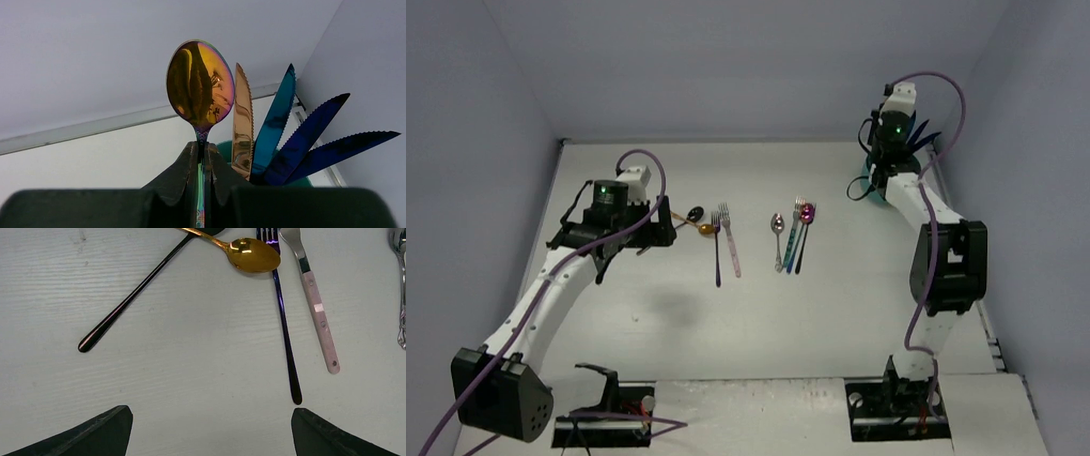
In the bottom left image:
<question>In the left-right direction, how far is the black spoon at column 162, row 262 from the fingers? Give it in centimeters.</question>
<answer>Left 5.2 centimeters.</answer>
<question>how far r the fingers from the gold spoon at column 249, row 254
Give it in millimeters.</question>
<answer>201 millimeters.</answer>
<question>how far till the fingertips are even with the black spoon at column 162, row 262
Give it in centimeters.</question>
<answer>18.7 centimeters.</answer>
